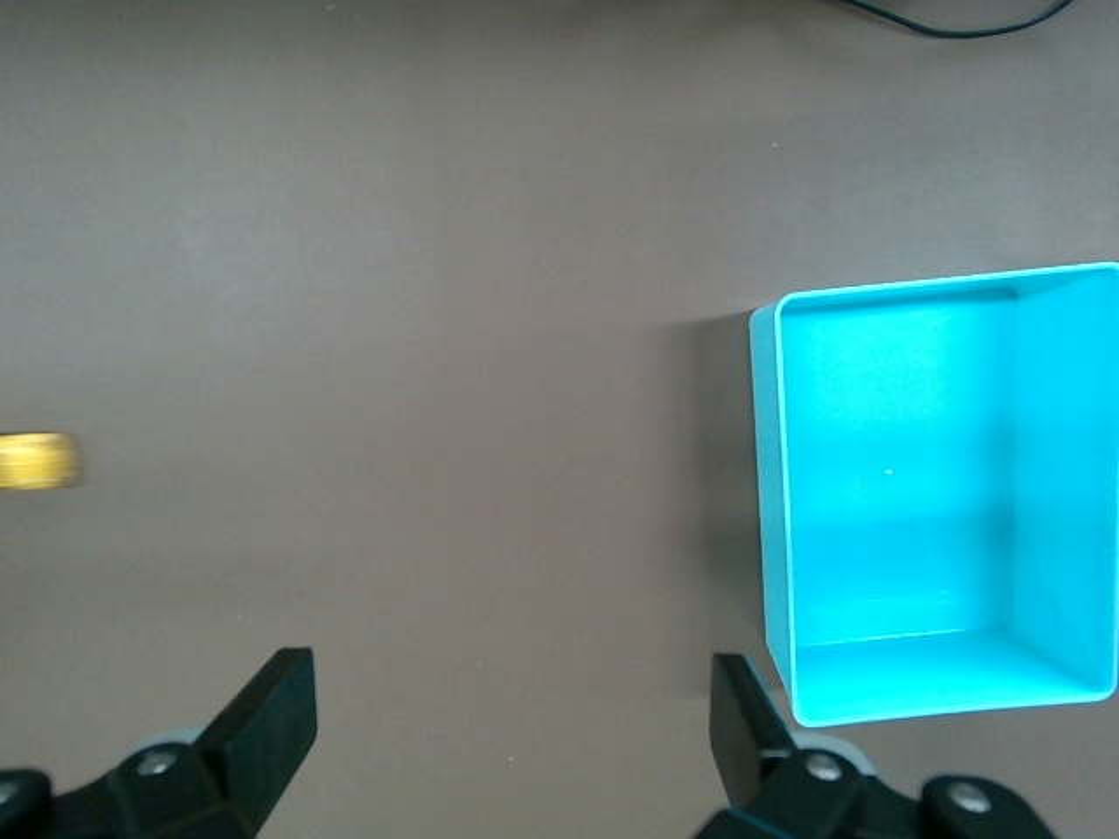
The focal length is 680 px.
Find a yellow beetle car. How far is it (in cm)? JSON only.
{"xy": [35, 460], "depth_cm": 55.5}
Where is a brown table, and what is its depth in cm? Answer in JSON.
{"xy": [385, 264], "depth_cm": 55.2}
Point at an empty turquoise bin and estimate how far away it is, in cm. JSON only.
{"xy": [1049, 457], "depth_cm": 53.5}
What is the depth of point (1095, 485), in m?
0.492
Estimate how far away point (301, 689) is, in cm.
14.5
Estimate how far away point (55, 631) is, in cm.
59.5
